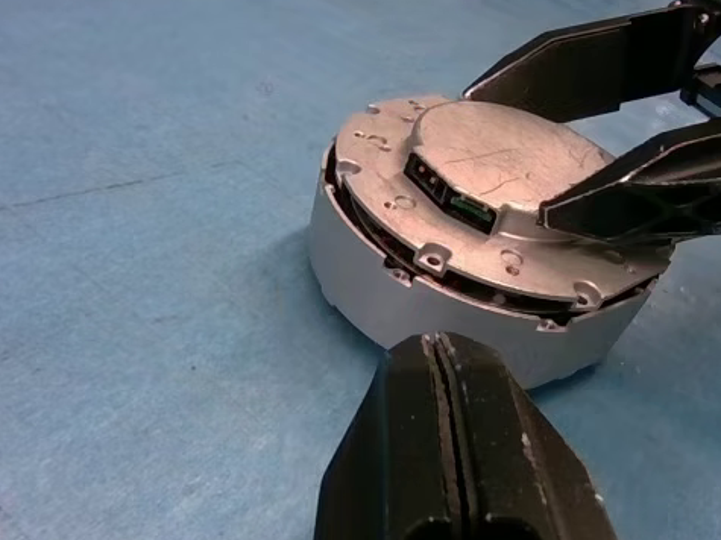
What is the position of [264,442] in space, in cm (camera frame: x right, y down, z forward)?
(-2.0, 3.7, 12.8)

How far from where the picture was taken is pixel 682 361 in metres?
0.184

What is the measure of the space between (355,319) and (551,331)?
0.047 m

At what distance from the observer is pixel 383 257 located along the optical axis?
0.136 meters

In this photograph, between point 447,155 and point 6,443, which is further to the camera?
point 447,155

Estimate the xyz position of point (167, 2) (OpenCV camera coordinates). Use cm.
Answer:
(-9.3, -13.0, 29.3)

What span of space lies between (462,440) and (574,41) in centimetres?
14.2

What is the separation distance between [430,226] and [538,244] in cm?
2.6

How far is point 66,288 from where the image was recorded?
0.146m

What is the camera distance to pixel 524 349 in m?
0.137

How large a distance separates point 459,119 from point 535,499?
0.117m

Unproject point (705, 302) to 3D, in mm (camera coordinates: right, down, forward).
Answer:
(126, 12, 214)

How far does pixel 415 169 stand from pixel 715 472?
0.364ft

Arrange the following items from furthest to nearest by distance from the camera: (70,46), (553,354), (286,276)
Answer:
(70,46)
(286,276)
(553,354)

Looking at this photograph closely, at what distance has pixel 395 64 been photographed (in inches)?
12.22

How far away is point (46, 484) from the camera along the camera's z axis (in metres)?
0.110

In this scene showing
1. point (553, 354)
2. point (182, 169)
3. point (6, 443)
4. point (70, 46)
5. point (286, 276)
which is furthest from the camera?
point (70, 46)

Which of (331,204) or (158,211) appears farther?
(158,211)

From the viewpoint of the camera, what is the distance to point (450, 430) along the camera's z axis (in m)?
0.070

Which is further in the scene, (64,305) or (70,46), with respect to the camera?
(70,46)

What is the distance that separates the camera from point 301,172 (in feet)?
0.692

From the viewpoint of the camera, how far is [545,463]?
6.6 centimetres

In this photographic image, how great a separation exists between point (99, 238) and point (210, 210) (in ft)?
0.110
